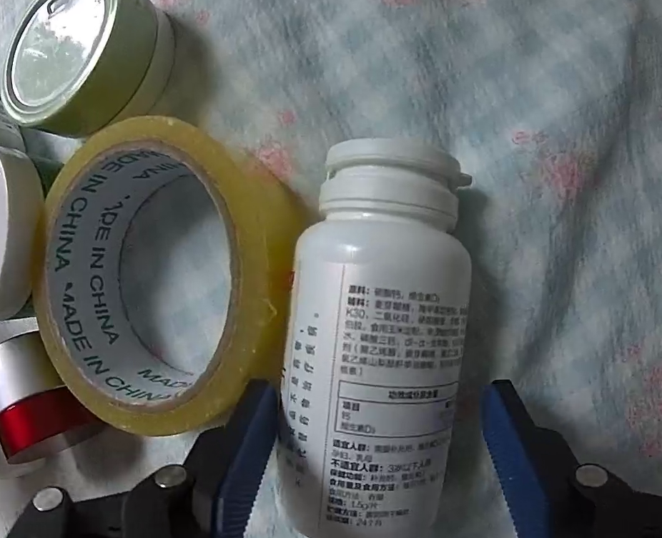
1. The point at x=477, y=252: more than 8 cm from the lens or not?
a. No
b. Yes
b.
